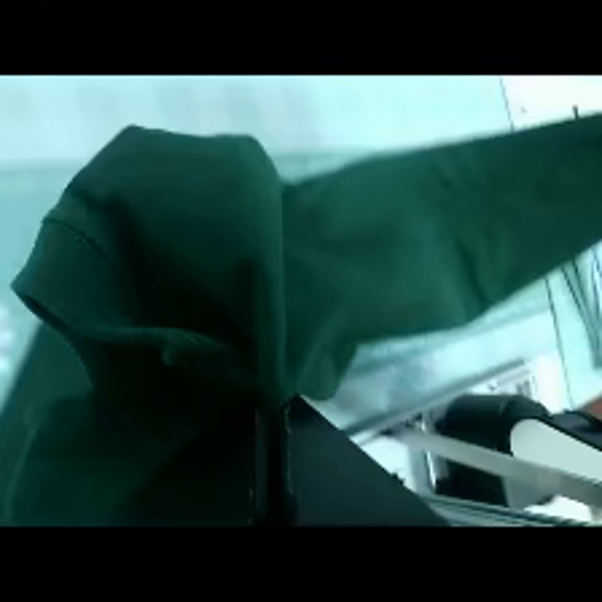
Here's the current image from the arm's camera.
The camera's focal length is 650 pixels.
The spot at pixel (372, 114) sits 78 centimetres from the camera.
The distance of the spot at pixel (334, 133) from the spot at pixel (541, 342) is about 42 centimetres.
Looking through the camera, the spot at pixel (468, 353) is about 81 centimetres away.
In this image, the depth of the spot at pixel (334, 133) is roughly 74 centimetres.
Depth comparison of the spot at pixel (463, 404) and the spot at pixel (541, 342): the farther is the spot at pixel (541, 342).
